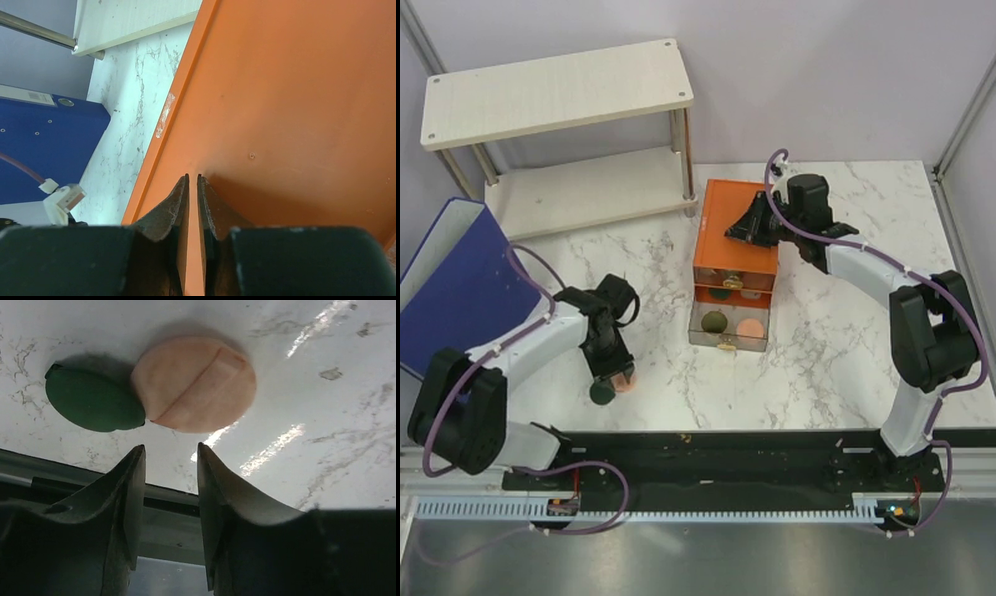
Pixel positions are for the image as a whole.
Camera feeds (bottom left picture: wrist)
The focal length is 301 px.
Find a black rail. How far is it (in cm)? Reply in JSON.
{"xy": [17, 475], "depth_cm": 21.9}
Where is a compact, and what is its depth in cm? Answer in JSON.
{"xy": [93, 397], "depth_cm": 14.7}
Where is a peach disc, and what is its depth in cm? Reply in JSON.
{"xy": [194, 383], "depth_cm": 13.4}
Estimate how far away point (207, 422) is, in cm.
15.4
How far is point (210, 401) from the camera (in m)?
0.142
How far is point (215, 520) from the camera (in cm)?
8.5
